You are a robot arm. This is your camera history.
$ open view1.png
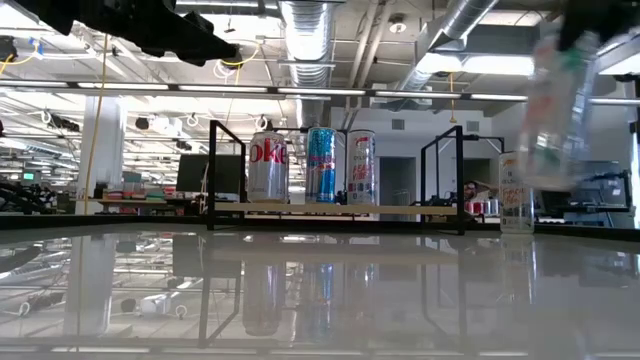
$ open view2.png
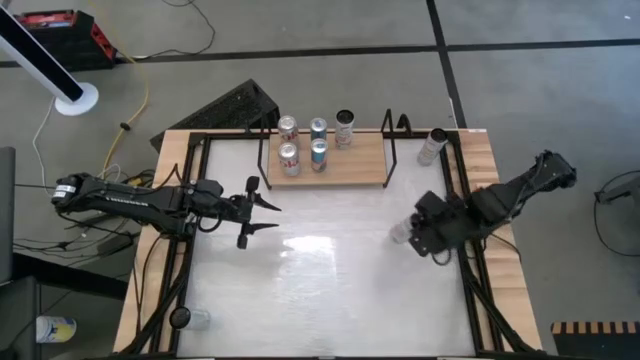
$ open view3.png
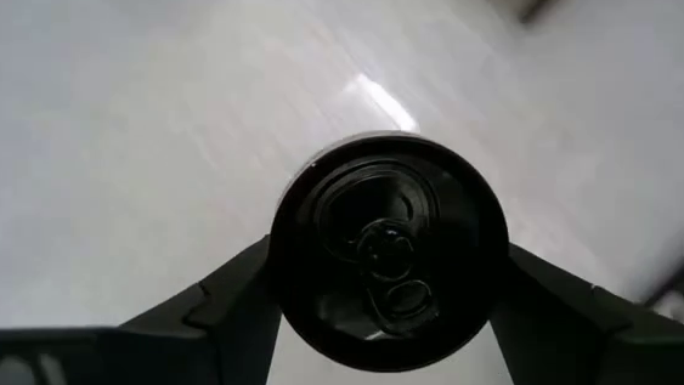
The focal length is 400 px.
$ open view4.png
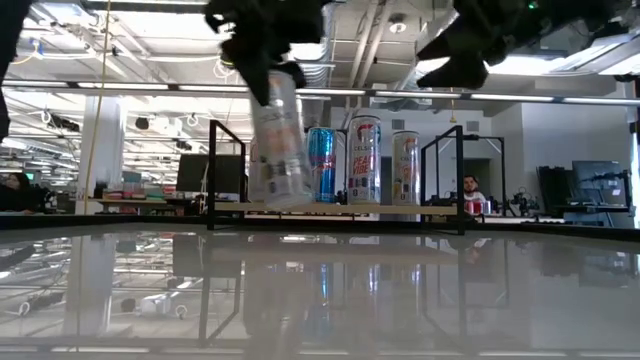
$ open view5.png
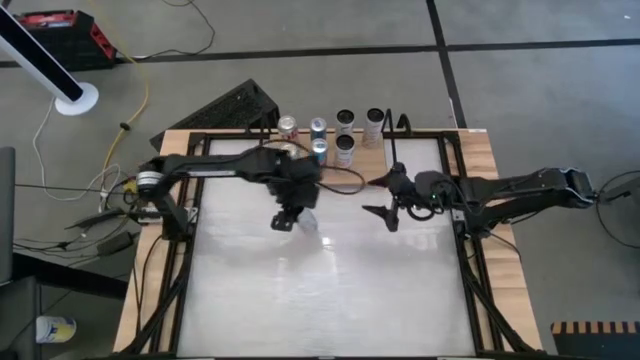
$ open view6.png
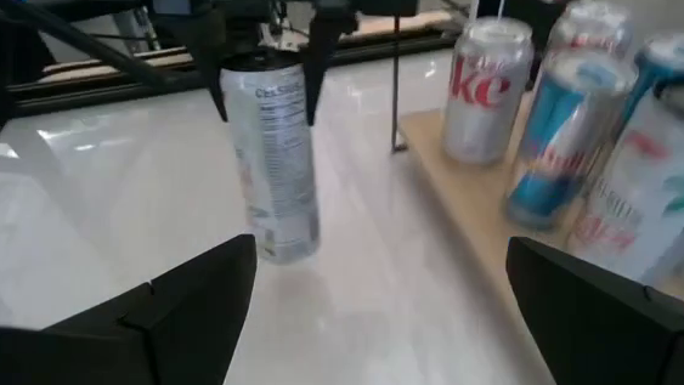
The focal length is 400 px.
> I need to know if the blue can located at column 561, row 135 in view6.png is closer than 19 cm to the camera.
no
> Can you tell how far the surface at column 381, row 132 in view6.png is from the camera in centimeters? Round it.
51 cm from the camera.
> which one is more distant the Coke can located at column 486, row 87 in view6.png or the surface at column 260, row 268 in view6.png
The surface at column 260, row 268 in view6.png sits farther back.
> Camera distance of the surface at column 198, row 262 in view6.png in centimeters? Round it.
I'd estimate 9 cm.
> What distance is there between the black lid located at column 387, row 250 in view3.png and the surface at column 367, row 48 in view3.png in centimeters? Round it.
Straight line: 20 cm.
